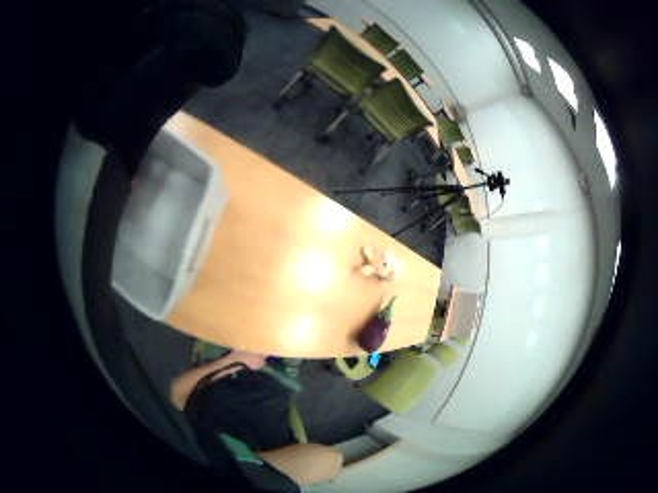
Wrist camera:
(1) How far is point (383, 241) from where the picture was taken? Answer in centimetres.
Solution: about 49.8cm
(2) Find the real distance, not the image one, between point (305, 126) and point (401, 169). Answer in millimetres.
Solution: about 1199mm
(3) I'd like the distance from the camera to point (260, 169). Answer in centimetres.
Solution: about 32.3cm
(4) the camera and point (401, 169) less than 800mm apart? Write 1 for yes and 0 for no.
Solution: 0
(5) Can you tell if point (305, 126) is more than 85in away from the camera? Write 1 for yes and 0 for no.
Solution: 0
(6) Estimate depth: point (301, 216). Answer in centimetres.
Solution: about 37.2cm
